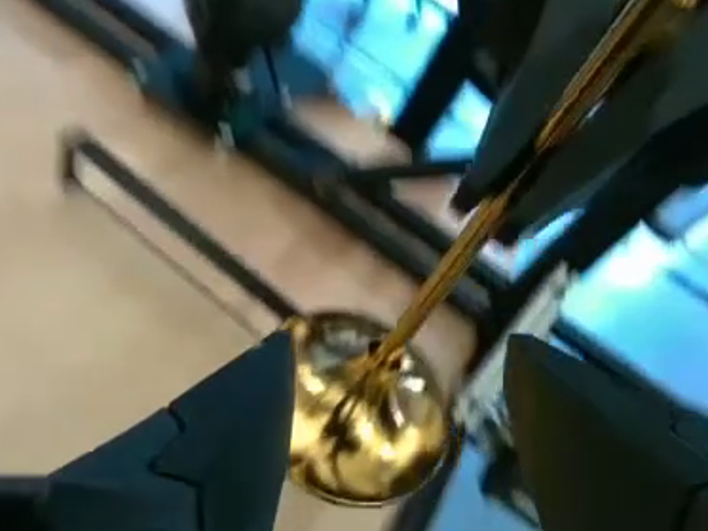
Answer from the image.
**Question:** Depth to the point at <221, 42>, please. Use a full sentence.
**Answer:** The image puts the point at <221, 42> at a depth of 0.542 metres.

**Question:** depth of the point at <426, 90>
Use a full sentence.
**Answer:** The scene depth at the point at <426, 90> is 0.933 metres.

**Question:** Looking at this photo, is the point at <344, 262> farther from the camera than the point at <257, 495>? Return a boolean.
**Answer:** true

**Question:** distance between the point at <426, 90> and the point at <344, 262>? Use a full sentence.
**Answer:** The vector from the point at <426, 90> to the point at <344, 262> has a length of 0.459 metres.

